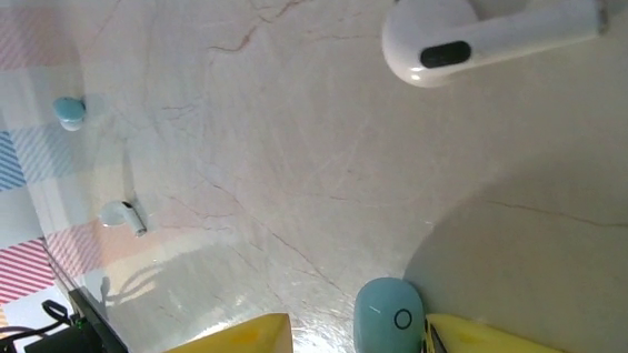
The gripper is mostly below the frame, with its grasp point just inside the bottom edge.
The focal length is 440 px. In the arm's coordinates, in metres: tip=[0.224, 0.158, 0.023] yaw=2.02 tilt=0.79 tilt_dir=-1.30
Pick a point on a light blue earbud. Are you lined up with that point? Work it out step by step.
Light blue earbud: pixel (389, 318)
Spot straight below the gripper: (371, 326)
Offset right in the picture: about 0.003 m
Offset up in the picture: about 0.002 m
Picture right, in the arm's axes = (cos(yaw), sin(yaw)) = (cos(2.02), sin(2.02)) = (-0.434, 0.901)
Picture up, in the arm's axes = (-sin(yaw), cos(yaw)) = (-0.901, -0.434)
Move = offset right * picture right + offset up * picture up = 0.003 * (-0.434, 0.901) + 0.002 * (-0.901, -0.434) = (-0.003, 0.002) m
Target = tip + move = (0.224, 0.158) + (-0.003, 0.002) = (0.221, 0.160) m
Distance to move = sqrt((-0.003)^2 + 0.002^2) = 0.004 m
Lined up (within 0.02 m)? 0.004 < 0.02, so yes
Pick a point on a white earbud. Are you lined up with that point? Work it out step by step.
White earbud: pixel (436, 37)
Spot straight below the gripper: (371, 326)
Offset right in the picture: about 0.016 m
Offset up in the picture: about 0.061 m
Picture right, in the arm's axes = (cos(yaw), sin(yaw)) = (cos(2.02), sin(2.02)) = (-0.434, 0.901)
Picture up, in the arm's axes = (-sin(yaw), cos(yaw)) = (-0.901, -0.434)
Move = offset right * picture right + offset up * picture up = 0.016 * (-0.434, 0.901) + 0.061 * (-0.901, -0.434) = (-0.062, -0.012) m
Target = tip + move = (0.224, 0.158) + (-0.062, -0.012) = (0.162, 0.146) m
Distance to move = sqrt((-0.062)^2 + (-0.012)^2) = 0.063 m
Lined up (within 0.02 m)? 0.063 >= 0.02, so no
